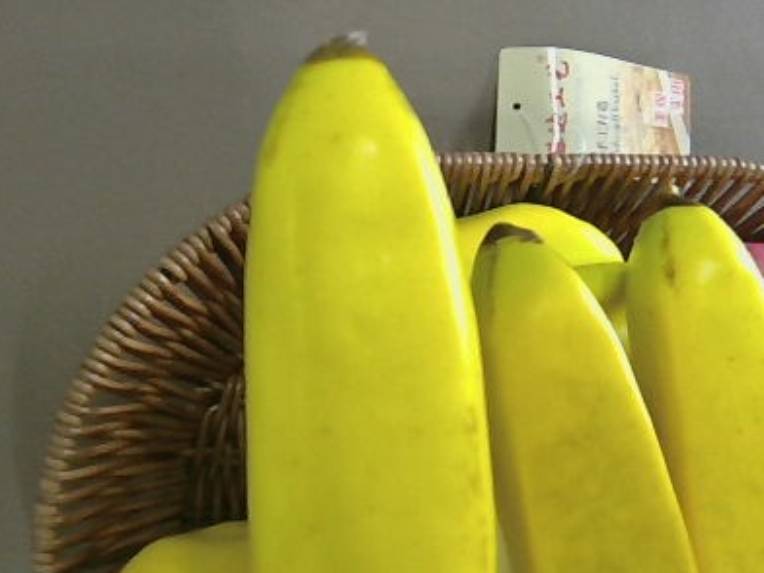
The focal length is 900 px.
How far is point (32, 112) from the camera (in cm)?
28.5
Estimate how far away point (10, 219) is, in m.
0.285
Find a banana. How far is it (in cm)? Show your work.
Pixel: (369, 480)
Endpoints: (247, 390), (482, 383)
Size in the image = √((482 - 247)² + (390 - 383)²) = 235 px
Physical size ≈ 3.7 cm
Depth = focal length · physical size / size in the image = 900 · 3.7 / 235 = 14.2 cm
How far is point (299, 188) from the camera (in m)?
0.142
